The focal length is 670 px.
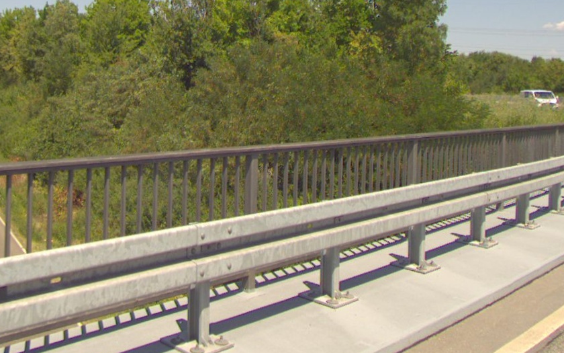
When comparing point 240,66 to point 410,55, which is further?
point 240,66

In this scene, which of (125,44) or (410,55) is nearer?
(410,55)

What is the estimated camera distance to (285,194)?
2806 cm

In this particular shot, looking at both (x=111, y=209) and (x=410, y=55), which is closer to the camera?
(x=410, y=55)

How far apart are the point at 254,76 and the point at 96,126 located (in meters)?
13.5

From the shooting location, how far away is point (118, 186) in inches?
1420

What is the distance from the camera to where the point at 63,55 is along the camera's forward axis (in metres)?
58.8

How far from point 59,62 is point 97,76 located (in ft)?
31.7

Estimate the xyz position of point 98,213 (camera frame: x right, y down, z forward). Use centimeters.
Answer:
(-982, 200, 3526)

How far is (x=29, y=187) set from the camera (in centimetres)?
4200

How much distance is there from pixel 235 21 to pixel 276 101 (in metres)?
14.5

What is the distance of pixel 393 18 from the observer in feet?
105

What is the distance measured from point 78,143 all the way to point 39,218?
8018 millimetres

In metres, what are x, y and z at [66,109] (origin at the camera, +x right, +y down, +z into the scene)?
(-15.82, -4.54, 47.27)

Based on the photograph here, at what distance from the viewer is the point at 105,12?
2323 inches

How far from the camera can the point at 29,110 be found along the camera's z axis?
186 feet

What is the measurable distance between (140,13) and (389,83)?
46.0m

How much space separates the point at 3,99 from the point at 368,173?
2734 inches

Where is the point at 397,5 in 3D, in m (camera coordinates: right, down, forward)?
(5.15, -7.46, 31.05)

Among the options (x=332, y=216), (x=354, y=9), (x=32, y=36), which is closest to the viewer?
(x=332, y=216)

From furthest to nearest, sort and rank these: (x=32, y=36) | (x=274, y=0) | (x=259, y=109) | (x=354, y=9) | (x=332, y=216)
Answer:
(x=32, y=36) > (x=274, y=0) > (x=354, y=9) > (x=259, y=109) > (x=332, y=216)

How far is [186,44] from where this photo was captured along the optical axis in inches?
1648

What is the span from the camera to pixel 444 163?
723cm
